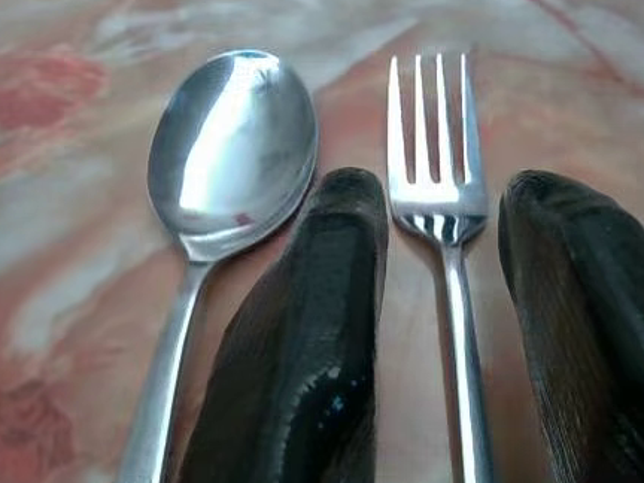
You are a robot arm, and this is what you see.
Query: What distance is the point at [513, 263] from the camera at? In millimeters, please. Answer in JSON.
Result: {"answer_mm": 93}
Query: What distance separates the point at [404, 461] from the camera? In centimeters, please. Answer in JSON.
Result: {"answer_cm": 9.8}
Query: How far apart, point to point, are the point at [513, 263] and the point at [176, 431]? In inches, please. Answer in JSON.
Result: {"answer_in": 2.4}
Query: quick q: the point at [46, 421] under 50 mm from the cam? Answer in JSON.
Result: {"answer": false}
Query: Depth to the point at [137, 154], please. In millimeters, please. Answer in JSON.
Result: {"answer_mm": 146}
